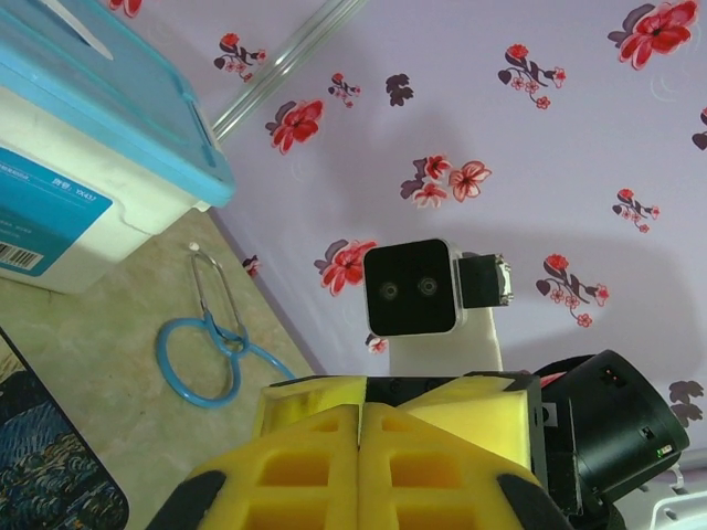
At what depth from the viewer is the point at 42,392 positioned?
22.2 centimetres

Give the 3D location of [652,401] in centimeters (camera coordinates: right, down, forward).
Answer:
(14.3, 6.5, 20.5)

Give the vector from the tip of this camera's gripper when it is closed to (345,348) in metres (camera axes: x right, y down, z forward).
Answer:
(-0.015, 0.114, 0.653)

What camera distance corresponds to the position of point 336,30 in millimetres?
776

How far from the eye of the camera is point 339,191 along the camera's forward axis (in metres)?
0.767

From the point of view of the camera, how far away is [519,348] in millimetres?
670

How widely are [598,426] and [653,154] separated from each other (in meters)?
0.590

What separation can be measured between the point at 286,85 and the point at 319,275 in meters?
0.358

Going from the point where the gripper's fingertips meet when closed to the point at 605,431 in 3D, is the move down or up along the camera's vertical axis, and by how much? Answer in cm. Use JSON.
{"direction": "down", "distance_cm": 5.0}

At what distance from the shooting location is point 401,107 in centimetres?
74.3

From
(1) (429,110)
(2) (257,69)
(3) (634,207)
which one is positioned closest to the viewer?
(3) (634,207)

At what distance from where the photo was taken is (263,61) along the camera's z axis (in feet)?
2.541

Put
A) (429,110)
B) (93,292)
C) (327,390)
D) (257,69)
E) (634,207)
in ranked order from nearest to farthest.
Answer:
(327,390) → (93,292) → (634,207) → (429,110) → (257,69)

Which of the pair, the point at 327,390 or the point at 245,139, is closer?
the point at 327,390

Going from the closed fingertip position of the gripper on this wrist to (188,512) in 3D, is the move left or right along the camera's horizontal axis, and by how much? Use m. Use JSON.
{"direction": "left", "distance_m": 0.021}

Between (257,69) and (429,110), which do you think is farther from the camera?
(257,69)

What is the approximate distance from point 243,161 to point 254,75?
15.6 cm

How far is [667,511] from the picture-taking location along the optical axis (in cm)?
26.3

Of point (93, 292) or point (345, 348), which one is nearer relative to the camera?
point (93, 292)

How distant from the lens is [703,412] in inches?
23.69

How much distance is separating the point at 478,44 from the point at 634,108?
0.259 metres

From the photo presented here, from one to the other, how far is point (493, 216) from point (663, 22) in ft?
1.224

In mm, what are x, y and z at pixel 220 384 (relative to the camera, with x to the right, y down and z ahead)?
(-148, 133, 480)

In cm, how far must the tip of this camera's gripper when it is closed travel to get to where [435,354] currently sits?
10.5

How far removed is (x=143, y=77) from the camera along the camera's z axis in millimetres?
377

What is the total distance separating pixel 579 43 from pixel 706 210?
31.2 centimetres

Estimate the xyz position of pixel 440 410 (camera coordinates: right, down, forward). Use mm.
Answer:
(20, 34, 102)
